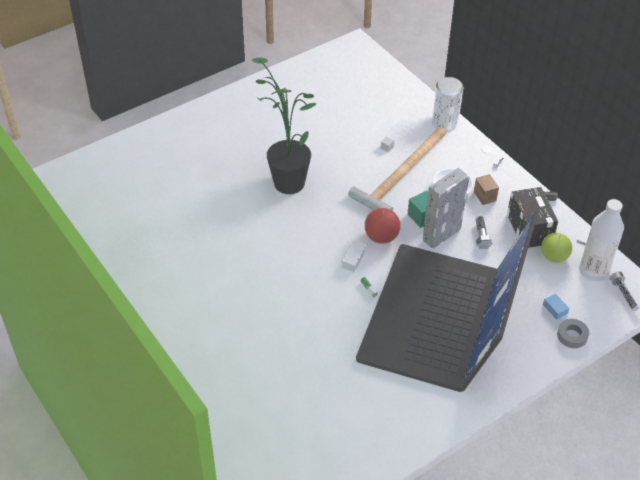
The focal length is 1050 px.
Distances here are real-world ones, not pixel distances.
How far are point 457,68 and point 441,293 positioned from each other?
115.1 cm

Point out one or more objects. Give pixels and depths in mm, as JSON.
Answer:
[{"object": "block", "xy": [556, 306], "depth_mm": 2208}, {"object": "laptop", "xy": [442, 314], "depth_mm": 2201}]

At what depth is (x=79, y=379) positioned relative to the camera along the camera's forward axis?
207.1cm

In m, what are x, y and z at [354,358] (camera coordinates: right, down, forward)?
(0.070, 0.242, 2.140)

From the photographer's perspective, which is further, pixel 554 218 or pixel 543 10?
pixel 543 10

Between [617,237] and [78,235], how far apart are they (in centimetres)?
116.0

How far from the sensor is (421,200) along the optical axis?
2367 mm

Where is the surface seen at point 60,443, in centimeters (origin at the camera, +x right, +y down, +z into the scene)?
(-69.1, 54.2, 279.1)

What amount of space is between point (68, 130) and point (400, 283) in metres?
1.763

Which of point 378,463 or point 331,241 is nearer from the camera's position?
point 378,463

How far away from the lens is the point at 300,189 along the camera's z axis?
2448 mm

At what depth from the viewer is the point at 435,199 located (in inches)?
87.81

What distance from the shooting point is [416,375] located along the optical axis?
6.888ft

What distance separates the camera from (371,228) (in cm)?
230.4

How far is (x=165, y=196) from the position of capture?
2438 mm

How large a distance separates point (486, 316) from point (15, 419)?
1394mm

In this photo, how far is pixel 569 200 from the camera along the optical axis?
118.23 inches

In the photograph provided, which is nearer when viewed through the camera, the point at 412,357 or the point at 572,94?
the point at 412,357
